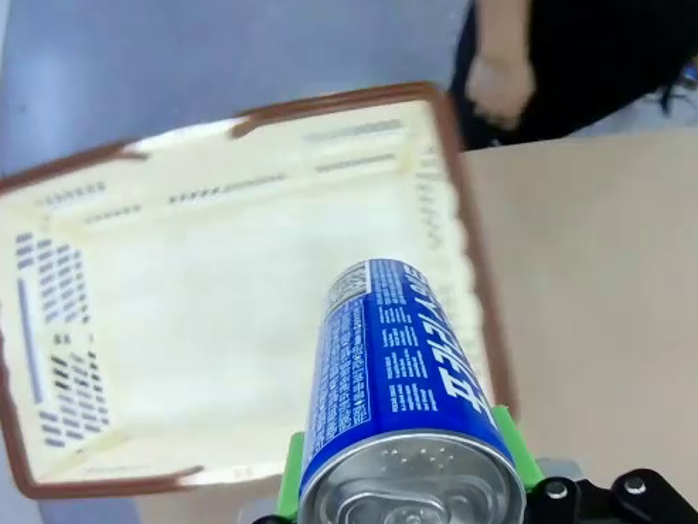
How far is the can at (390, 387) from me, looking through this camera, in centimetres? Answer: 11.7
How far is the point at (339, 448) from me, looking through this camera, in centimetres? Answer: 10.1
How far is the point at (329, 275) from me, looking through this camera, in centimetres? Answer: 52.8
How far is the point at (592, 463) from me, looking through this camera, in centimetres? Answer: 50.8
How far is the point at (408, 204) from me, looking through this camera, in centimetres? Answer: 53.5
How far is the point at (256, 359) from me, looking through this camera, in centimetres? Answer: 51.9
